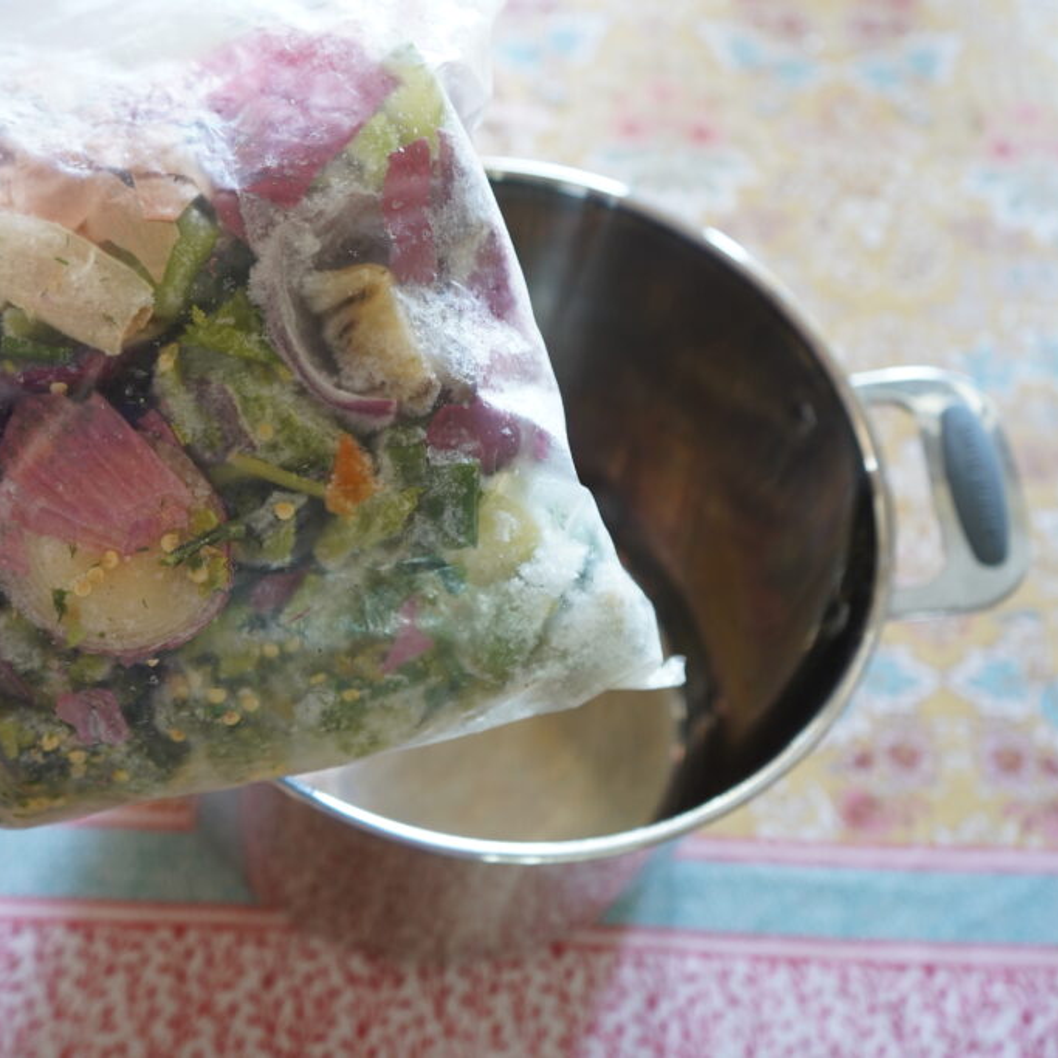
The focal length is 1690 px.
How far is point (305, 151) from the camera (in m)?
0.409
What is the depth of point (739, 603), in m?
0.657
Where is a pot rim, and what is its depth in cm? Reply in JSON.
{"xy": [848, 676], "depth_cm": 50.8}
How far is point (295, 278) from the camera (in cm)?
41.0
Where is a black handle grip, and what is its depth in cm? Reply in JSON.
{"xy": [976, 484], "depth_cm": 56.2}
